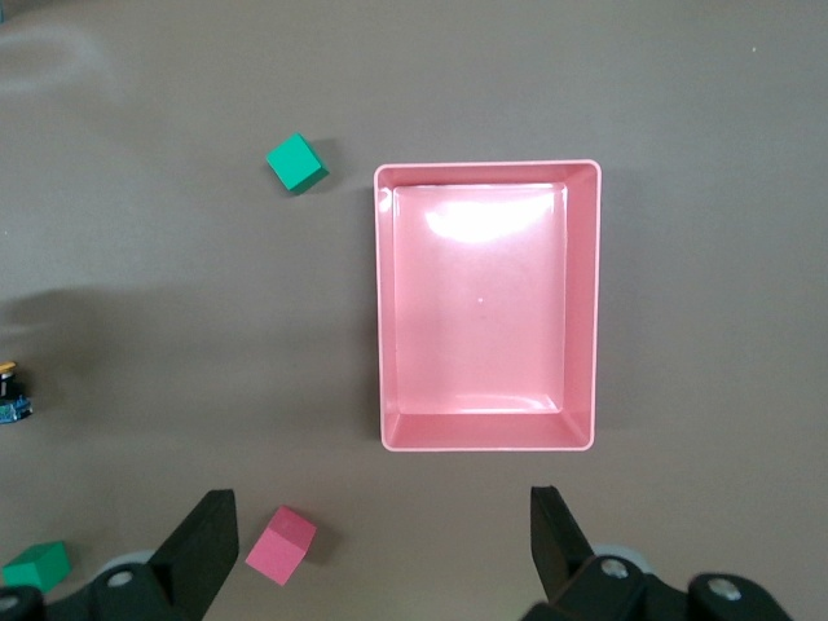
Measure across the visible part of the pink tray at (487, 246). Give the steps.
Actual span ≈ 24.9 cm
Opposite edges: (379, 306), (595, 305)
Span in pixels = √((595 - 379)² + (306 - 305)²) = 216 px
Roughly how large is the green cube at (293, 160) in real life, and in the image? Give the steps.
Actual span ≈ 5.9 cm
Opposite edges: (281, 143), (312, 185)
Span in pixels = √((312 - 281)² + (185 - 143)²) = 52 px
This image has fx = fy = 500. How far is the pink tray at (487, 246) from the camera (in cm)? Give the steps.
Depth = focal length × actual span / span in pixels = 500 × 24.9 / 216 = 57.6 cm
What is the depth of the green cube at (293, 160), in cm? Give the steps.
Depth = focal length × actual span / span in pixels = 500 × 5.9 / 52 = 56.7 cm
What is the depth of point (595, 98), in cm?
61.0
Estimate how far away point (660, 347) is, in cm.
64.6
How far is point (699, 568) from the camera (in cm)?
68.5
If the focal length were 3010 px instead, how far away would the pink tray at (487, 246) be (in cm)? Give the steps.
Depth = focal length × actual span / span in pixels = 3010 × 24.9 / 216 = 347.0 cm
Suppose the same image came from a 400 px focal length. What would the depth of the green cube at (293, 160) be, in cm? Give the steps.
Depth = focal length × actual span / span in pixels = 400 × 5.9 / 52 = 45.4 cm
